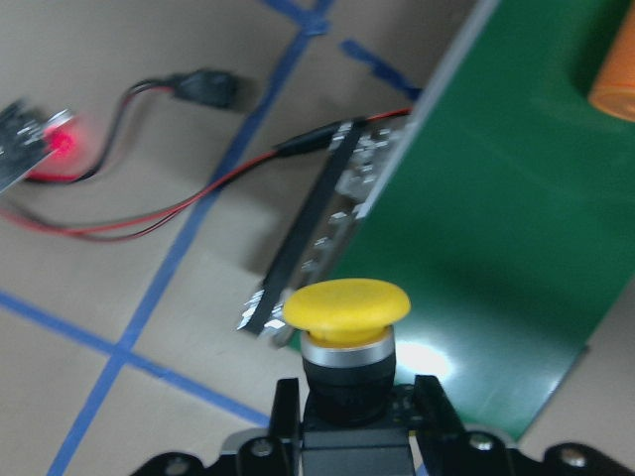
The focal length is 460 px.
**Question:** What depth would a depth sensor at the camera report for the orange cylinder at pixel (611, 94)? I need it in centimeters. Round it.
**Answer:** approximately 22 cm

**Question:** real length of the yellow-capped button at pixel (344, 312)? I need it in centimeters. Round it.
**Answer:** approximately 4 cm

